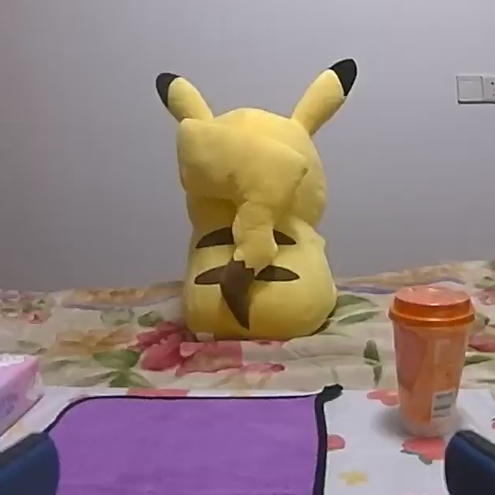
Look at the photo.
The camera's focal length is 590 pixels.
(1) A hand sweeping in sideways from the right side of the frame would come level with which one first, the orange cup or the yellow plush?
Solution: the orange cup
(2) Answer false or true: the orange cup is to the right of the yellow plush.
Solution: true
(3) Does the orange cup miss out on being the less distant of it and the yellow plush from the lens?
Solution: no
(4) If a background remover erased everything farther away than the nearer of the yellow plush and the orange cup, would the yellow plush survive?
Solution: no
